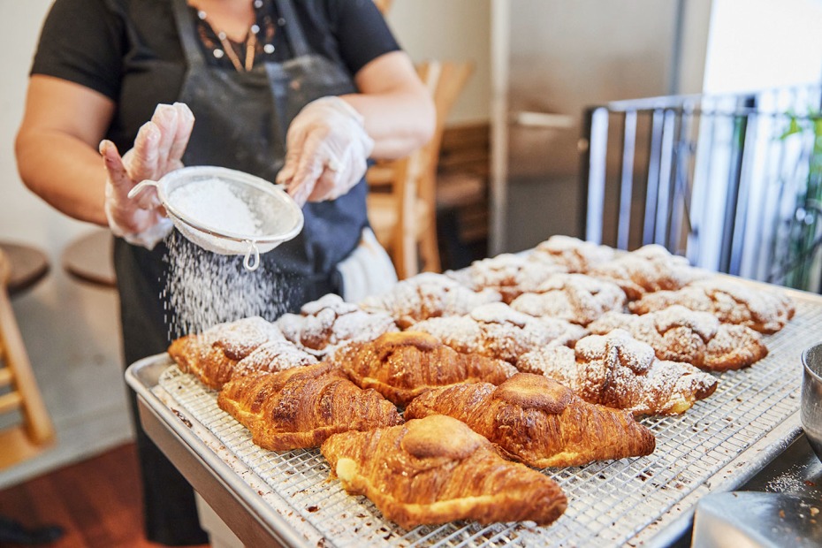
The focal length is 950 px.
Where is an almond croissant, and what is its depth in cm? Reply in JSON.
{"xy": [539, 421], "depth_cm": 73.0}
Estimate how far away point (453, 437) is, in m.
0.694
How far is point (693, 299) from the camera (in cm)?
93.7
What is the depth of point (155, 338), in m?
1.052
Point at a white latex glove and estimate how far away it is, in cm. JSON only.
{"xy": [140, 168], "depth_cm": 86.3}
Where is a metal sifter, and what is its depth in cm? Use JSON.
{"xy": [227, 211], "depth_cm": 87.9}
